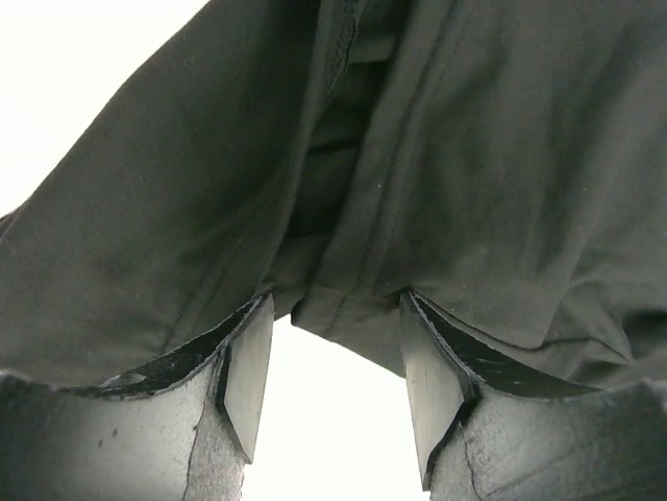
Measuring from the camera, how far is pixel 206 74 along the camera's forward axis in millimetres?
120

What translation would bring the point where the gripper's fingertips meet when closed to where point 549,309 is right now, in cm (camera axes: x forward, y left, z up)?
(1.5, -8.7, -0.5)

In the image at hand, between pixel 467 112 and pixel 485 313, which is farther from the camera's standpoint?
pixel 485 313

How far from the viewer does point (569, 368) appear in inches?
7.57

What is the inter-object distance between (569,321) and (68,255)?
0.200 meters

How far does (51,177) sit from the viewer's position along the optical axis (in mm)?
125

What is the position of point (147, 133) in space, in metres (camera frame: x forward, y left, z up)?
(0.123, 0.058, 0.036)

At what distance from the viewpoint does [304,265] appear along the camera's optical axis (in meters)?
0.144

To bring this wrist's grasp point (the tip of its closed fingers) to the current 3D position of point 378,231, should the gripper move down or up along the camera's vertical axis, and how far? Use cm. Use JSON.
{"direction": "up", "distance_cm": 2.6}

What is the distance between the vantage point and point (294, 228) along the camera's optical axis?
14.2 centimetres

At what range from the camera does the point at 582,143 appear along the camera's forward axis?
141 mm

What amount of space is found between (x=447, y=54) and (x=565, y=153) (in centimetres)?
5.6

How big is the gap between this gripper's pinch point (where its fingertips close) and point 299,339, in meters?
0.056

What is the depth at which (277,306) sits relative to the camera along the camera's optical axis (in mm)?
153

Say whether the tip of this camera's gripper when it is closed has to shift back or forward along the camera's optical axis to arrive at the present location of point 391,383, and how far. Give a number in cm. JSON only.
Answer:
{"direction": "forward", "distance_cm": 8.4}

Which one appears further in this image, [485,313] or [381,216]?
[485,313]

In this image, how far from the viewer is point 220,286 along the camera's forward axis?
14.5cm

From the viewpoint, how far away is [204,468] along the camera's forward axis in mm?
75

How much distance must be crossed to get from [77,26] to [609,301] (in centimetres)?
22.3

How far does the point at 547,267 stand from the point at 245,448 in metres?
0.124

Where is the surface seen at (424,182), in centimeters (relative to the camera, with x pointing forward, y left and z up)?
(13.9, -2.9, 2.4)

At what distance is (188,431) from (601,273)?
172 millimetres

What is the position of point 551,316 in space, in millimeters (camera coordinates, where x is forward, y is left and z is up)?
(167, -88, -27)

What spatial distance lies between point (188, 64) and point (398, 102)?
0.210 ft
